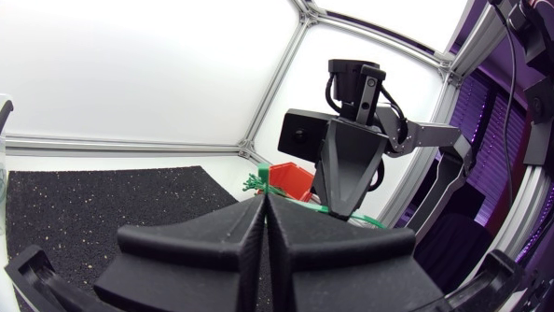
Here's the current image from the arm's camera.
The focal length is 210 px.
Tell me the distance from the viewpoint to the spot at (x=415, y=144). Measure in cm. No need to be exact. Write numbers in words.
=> twenty-seven centimetres
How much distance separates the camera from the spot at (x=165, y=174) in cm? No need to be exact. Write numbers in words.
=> fifty-three centimetres
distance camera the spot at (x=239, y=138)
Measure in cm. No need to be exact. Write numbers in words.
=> ninety-nine centimetres
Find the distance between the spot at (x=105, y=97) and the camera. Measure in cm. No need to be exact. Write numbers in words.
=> forty centimetres
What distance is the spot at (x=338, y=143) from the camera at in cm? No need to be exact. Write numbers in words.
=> sixteen centimetres
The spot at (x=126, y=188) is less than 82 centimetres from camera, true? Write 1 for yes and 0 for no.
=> 1
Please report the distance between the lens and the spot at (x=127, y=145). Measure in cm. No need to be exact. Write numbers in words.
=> fifty centimetres
